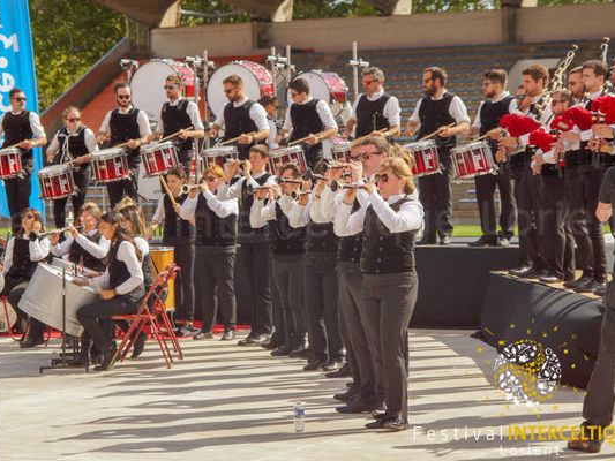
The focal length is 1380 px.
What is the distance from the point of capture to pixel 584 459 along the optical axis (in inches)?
324

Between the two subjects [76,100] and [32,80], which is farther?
[76,100]

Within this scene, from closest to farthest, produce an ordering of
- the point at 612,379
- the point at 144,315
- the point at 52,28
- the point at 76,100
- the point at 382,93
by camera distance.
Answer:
the point at 612,379
the point at 144,315
the point at 382,93
the point at 76,100
the point at 52,28

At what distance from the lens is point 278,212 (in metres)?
13.6

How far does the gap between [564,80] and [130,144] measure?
815 cm

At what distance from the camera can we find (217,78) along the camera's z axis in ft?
65.2

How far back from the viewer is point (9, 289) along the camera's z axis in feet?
50.9

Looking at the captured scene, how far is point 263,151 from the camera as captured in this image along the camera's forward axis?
1419 cm

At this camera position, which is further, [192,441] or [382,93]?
[382,93]

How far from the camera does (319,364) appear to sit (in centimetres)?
1262

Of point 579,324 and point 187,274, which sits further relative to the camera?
point 187,274

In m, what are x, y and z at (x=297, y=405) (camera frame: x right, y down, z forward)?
(-0.07, 1.20, 9.46)

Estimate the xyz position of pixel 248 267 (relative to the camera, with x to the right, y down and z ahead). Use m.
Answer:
(-0.63, 0.40, 14.86)

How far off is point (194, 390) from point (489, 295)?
14.0 feet

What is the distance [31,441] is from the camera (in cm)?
927

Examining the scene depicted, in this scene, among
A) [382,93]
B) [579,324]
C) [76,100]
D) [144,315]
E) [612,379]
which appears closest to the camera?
[612,379]

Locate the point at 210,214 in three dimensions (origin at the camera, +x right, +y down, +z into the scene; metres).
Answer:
(-1.04, -0.17, 14.87)

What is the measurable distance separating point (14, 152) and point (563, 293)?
7861mm

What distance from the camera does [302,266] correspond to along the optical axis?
42.3 ft

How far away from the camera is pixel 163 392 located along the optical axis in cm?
1150

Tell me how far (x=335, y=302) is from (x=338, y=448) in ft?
11.1

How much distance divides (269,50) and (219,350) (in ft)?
64.4

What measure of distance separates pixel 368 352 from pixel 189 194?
217 inches
